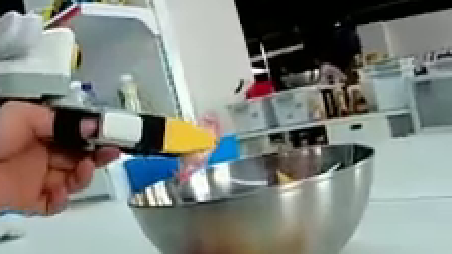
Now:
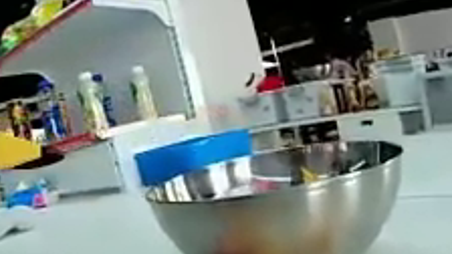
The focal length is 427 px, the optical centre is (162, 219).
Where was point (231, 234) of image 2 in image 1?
[208, 236]
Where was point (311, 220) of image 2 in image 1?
[285, 222]
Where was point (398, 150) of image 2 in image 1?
[370, 151]
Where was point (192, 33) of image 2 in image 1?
[180, 40]
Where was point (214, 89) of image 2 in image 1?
[203, 96]
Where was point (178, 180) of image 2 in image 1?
[160, 185]
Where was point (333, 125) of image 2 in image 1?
[323, 130]
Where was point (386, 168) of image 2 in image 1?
[357, 169]
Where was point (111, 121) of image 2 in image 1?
hidden
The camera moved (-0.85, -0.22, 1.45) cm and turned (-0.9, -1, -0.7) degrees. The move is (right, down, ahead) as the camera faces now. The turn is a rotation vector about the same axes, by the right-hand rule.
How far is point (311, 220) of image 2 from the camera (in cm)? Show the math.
Same point in image 1: (285, 222)
Lens distortion: too large to triangulate
Estimated depth: about 23.2 cm
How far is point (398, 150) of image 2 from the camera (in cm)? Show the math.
Same point in image 1: (370, 151)
Lens distortion: too large to triangulate
Estimated depth: about 27.4 cm
